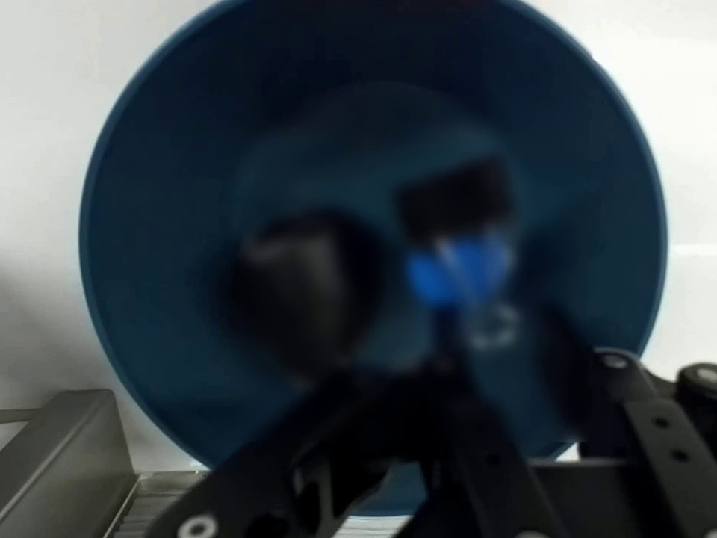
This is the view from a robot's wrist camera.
### What's the range from the camera to point (10, 446)? In centimeters, please.
22.9 cm

### What's the depth to point (533, 411)? In centimeters, please.
21.7 cm

### How far is point (688, 285) from where the picture was taken? In centimeters, please.
23.7 cm

